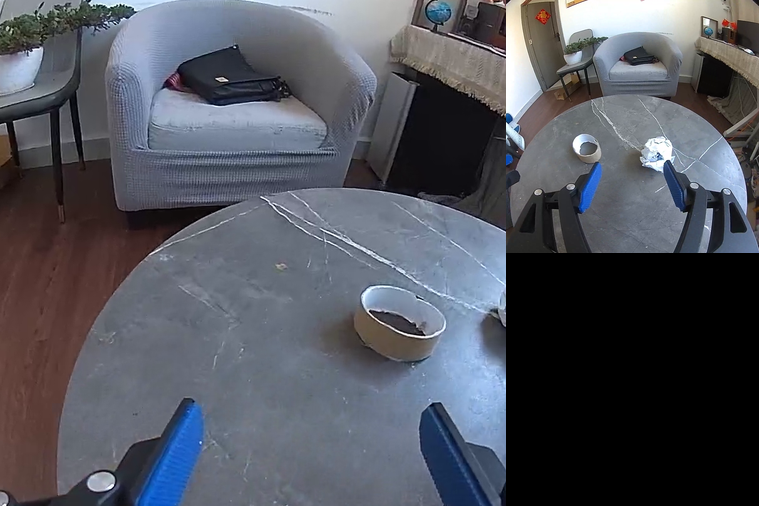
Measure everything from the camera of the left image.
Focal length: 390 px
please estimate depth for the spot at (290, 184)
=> About 1.106 metres from the camera.
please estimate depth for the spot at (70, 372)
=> About 0.763 metres from the camera.
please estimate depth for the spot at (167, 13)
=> About 1.102 metres from the camera.
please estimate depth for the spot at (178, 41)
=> About 1.167 metres from the camera.
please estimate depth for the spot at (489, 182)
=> About 1.487 metres from the camera.
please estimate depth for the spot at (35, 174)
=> About 1.468 metres from the camera.
